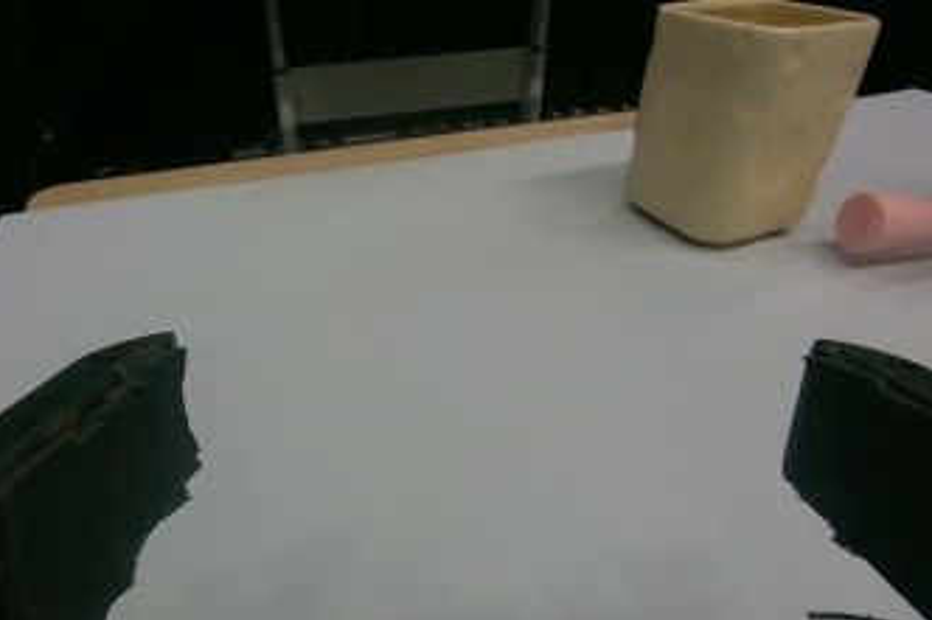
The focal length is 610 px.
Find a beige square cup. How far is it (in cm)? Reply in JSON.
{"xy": [759, 63], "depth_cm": 27.5}
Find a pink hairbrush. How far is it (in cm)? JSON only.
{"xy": [885, 220], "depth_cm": 30.0}
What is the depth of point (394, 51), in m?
1.768
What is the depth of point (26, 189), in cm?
125.3
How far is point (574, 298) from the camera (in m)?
0.295
